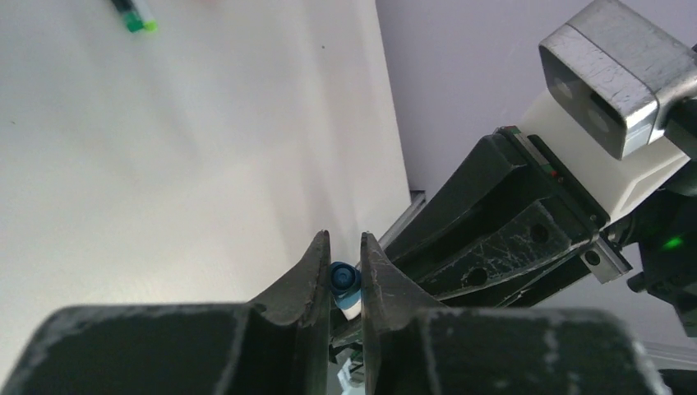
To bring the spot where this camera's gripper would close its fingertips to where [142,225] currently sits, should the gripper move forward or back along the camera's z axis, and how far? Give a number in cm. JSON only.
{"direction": "forward", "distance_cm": 8.7}

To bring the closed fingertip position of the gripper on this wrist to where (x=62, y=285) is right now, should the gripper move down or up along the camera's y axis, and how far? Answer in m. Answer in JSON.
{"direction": "down", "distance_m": 0.032}

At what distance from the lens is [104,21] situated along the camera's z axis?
0.218 meters

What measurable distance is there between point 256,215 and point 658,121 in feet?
0.934

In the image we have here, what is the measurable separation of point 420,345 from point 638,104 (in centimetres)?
11.4

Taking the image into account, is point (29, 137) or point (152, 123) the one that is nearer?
point (29, 137)

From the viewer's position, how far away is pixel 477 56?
56.0 cm

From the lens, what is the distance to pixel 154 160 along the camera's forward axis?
0.244 metres

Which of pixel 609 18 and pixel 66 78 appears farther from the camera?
pixel 66 78

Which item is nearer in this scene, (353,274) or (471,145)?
(353,274)

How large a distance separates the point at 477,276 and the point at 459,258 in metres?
0.011

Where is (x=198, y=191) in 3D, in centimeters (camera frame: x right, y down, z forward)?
(-11.8, -0.6, 27.4)

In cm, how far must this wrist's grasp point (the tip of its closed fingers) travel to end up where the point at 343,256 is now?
30.5

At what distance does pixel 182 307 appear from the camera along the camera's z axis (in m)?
0.034

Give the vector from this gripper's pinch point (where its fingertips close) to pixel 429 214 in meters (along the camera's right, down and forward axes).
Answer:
(0.042, -0.010, 0.033)

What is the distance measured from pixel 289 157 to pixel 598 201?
27.8cm

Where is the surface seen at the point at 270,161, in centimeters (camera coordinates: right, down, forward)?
(-7.7, -3.6, 34.1)

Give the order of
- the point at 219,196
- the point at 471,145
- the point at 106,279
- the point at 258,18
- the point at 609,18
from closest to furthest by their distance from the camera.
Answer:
the point at 609,18, the point at 106,279, the point at 219,196, the point at 258,18, the point at 471,145

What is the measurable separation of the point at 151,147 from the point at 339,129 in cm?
24.4

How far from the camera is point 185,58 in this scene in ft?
0.870

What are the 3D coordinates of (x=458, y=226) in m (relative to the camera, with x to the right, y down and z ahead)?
(0.052, 0.014, 0.172)

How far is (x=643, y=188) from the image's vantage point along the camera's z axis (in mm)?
133

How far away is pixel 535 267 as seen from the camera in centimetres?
14.6

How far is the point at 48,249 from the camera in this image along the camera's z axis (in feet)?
0.633

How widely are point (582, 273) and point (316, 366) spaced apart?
0.133m

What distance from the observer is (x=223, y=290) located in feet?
0.956

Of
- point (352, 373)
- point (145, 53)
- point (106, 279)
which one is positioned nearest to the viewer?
point (106, 279)
